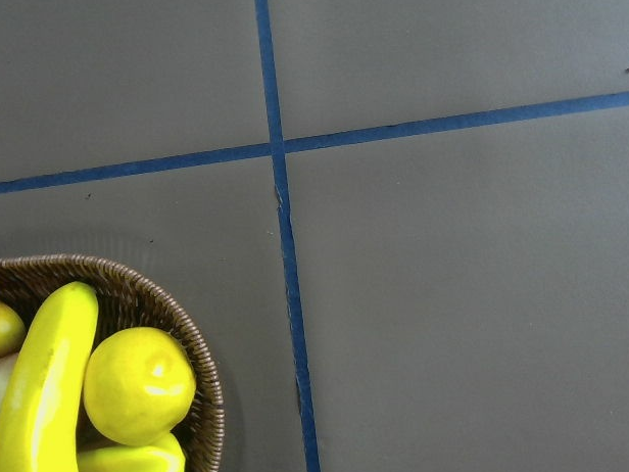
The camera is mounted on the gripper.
Input: Please determine how far apart pixel (x=474, y=162) and pixel (x=220, y=357) are. Give it in millimetres.
Output: 244
Input: Estimate the camera's range to pixel (x=324, y=361). Give it in millimetres.
Output: 363
Input: Please report the distance between the lens and pixel (x=582, y=370). Give it in millimetres.
Output: 341
Input: Work out how far pixel (x=220, y=357) is from the camera's viewpoint. Give it in millimetres.
Output: 372
Input: depth from camera for pixel (x=59, y=207)
Give it in millimetres.
Output: 387
Input: Judge whether pixel (x=474, y=162) lies more than 600mm away from the camera.
Output: No
Input: I'd like the distance from the camera to pixel (x=69, y=293). Give it in millimetres.
Output: 333
Input: Report the depth value at pixel (x=195, y=424). Give it in millimetres.
Output: 350
